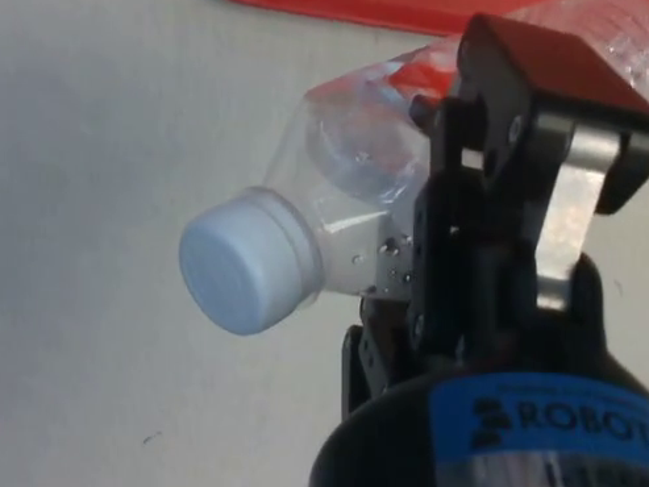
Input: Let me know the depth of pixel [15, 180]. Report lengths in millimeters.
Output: 446
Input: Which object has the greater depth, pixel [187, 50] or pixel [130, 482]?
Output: pixel [130, 482]
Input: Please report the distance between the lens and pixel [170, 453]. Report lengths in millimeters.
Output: 572
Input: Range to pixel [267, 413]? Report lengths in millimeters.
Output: 566
